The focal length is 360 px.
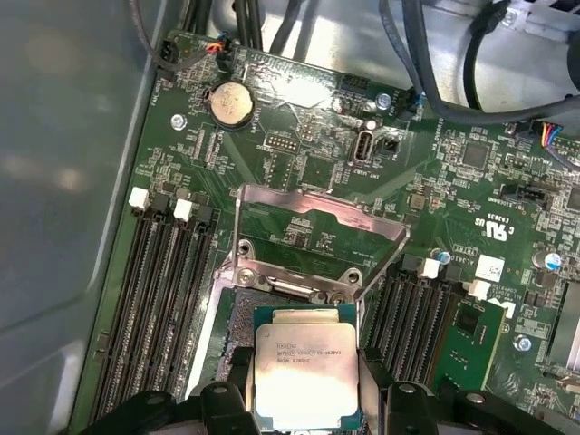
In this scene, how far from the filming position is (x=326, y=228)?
0.583 feet

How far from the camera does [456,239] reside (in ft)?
0.587

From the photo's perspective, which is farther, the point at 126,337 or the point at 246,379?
the point at 126,337

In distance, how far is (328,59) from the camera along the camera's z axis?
189 millimetres

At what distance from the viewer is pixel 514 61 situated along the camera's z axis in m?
0.190

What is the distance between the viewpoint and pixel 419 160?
0.178 m

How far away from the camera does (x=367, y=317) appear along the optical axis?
0.179 meters

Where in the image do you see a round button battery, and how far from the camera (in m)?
[231, 102], 0.169 m

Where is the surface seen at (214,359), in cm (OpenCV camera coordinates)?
(-3.6, 6.8, 17.7)

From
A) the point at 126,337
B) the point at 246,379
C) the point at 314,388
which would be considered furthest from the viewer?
the point at 126,337

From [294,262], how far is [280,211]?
2.6cm

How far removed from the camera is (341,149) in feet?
0.581

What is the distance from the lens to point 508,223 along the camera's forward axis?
7.06 inches

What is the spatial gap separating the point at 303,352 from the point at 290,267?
42mm

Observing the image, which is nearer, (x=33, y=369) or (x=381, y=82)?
(x=33, y=369)

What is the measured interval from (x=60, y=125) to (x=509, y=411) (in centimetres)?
16.2

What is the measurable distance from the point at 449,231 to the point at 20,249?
0.179 meters

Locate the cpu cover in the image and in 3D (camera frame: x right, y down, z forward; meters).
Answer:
(362, 223), at (0.026, 0.001, 0.125)

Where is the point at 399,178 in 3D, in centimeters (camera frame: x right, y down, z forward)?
(5.5, -2.2, 17.8)
